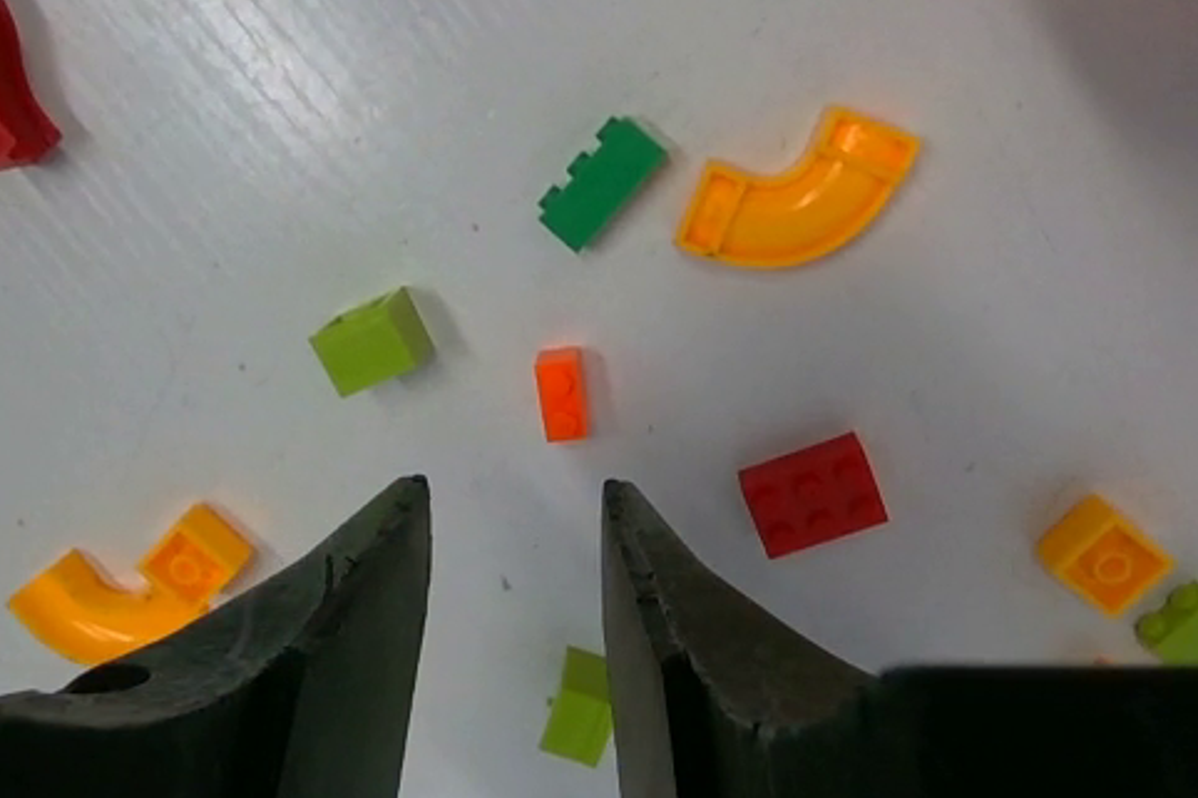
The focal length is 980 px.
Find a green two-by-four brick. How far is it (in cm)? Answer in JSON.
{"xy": [607, 175], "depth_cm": 17.2}
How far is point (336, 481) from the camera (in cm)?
20.4
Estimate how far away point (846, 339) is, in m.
0.183
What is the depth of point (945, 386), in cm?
18.4
